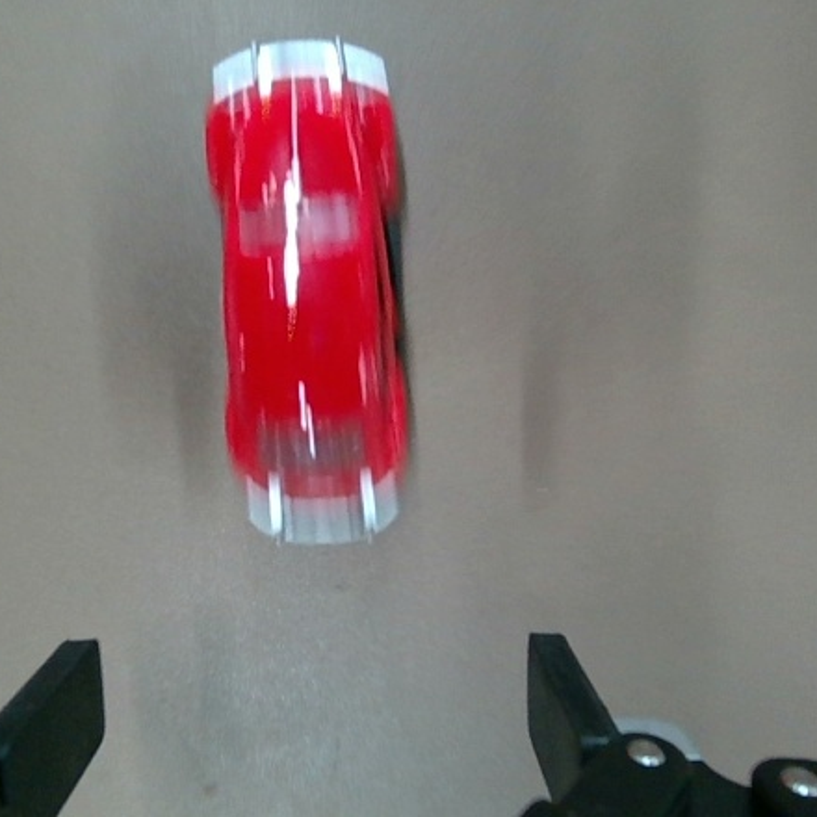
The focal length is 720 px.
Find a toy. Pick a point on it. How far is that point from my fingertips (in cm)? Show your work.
Where the fingertips would meet: pixel (318, 651), depth: about 16.4 cm
Toy: pixel (309, 288), depth: about 15.5 cm
Forward = object depth - fingertip depth = 15.5 - 16.4 = -0.9 cm
Right of the fingertips: about -0.2 cm
Down from the fingertips: about -8.2 cm
Straight-line distance = sqrt(forward^2 + right^2 + down^2) = sqrt((-0.9)^2 + (-0.2)^2 + (-8.2)^2) = 8.3 cm
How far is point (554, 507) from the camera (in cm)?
19.5
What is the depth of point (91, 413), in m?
0.193
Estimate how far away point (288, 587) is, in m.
0.198
